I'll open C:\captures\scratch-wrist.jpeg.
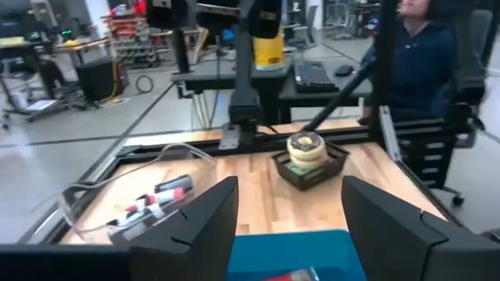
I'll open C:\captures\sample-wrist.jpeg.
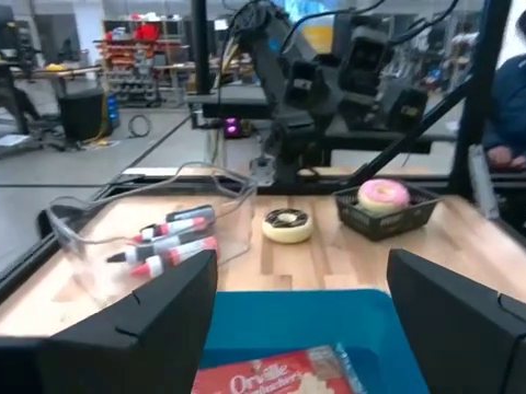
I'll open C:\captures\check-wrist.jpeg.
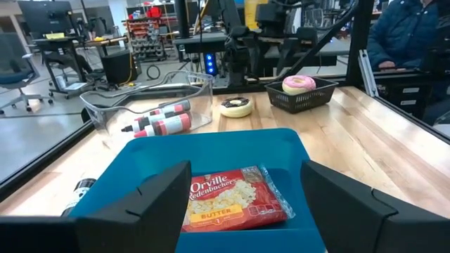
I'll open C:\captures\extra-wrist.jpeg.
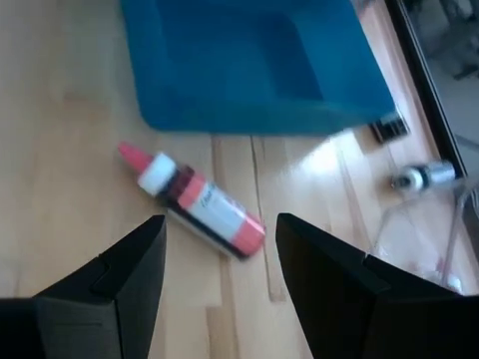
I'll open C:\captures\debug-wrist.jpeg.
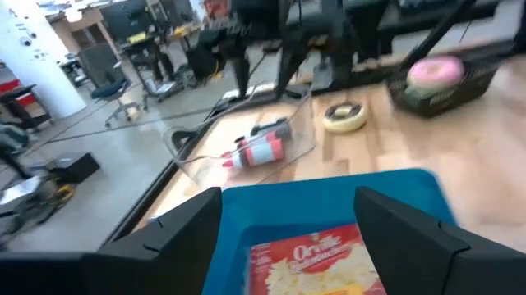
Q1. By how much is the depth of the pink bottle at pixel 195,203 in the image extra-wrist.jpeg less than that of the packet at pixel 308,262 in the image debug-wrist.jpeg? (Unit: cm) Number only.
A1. 7

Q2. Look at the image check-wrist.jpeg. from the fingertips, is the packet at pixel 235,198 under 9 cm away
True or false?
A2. false

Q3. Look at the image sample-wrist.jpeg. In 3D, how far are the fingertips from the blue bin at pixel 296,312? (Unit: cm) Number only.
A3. 26

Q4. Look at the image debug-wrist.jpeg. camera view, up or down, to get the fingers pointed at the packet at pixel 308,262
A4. down

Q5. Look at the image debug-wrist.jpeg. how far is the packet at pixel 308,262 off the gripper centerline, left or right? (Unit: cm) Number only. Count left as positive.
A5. -4

